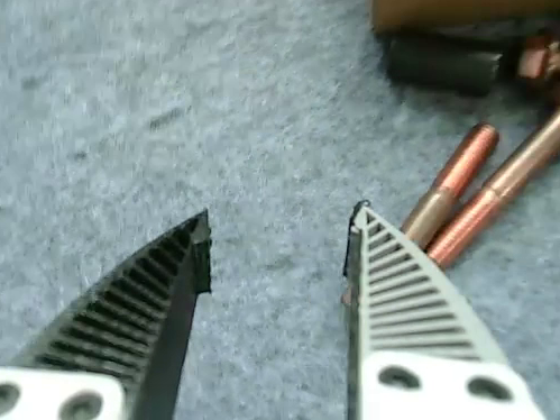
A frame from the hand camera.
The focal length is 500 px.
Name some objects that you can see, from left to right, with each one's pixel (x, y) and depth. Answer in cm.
1. copper bolt: [434, 207]; 16.2 cm
2. black cylinder: [465, 65]; 16.4 cm

